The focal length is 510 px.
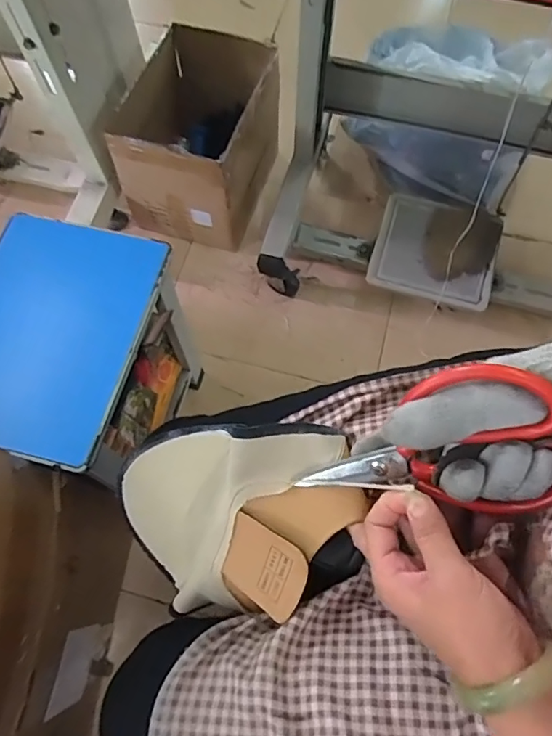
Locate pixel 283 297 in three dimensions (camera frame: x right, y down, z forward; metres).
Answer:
(0.018, -0.161, 1.173)

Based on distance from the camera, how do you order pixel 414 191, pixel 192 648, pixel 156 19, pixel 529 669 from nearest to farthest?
pixel 529 669 → pixel 192 648 → pixel 414 191 → pixel 156 19

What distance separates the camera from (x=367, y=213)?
4.249 ft

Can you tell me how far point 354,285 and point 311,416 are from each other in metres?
0.82

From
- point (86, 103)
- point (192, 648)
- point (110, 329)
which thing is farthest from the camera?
point (86, 103)

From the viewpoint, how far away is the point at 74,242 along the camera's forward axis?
0.73 metres

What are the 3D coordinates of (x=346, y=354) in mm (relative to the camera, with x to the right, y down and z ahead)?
(156, -30, 1136)

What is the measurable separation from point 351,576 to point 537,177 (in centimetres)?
119.9

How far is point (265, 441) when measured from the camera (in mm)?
386

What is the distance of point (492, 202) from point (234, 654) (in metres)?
1.15

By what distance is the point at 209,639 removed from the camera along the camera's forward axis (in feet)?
1.31

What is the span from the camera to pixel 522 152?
1.08 meters

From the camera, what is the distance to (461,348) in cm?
113.1

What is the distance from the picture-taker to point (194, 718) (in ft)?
1.17

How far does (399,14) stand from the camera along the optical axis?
125.2 centimetres

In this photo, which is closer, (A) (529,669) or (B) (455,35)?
(A) (529,669)

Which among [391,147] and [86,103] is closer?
[86,103]

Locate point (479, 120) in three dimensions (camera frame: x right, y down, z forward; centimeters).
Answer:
(41.8, -50.9, 105.0)

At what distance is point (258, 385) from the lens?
1105 millimetres

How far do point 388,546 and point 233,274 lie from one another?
3.135 ft

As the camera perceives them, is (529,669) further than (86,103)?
No

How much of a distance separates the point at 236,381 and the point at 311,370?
168 millimetres

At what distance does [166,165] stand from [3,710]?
2.947 feet
